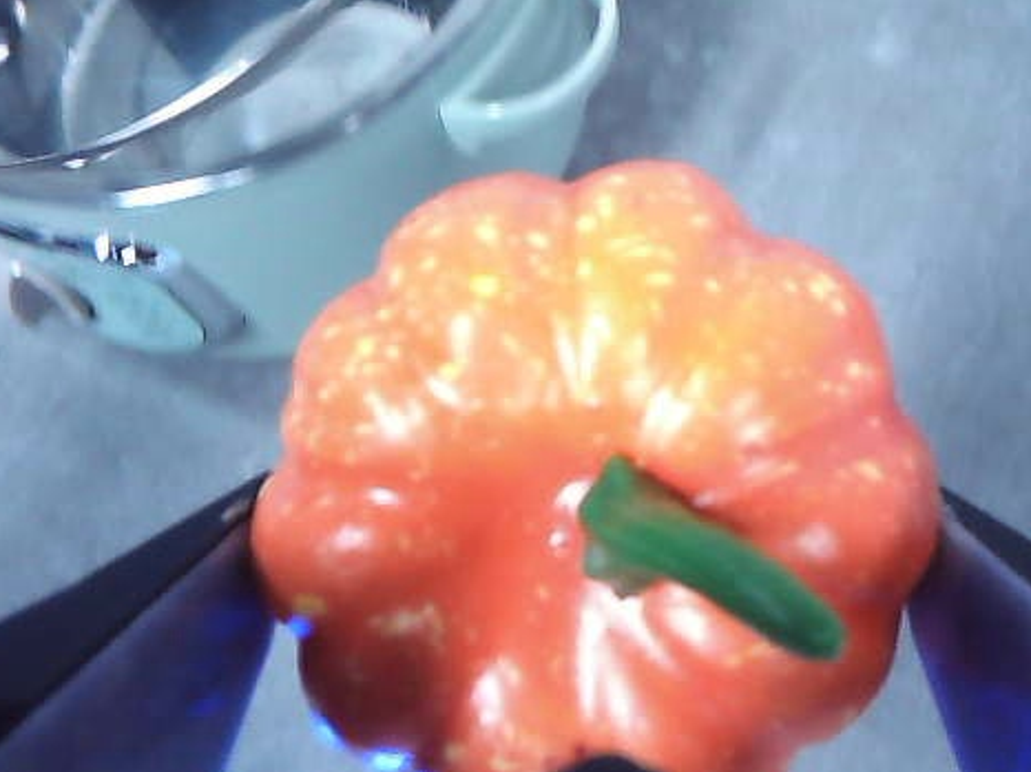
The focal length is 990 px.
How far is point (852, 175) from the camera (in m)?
0.423
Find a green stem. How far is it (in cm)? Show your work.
Pixel: (709, 558)
Edges: (583, 501), (822, 660)
Apparent span = √((822 - 583)² + (660 - 501)²) = 287 px
Real span ≈ 2.4 cm
Depth = focal length × real span / apparent span = 990 × 2.4 / 287 = 8.3 cm
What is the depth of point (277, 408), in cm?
40.6
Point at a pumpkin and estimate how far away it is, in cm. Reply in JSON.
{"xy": [598, 554], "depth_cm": 8.5}
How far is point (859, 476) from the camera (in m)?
0.095
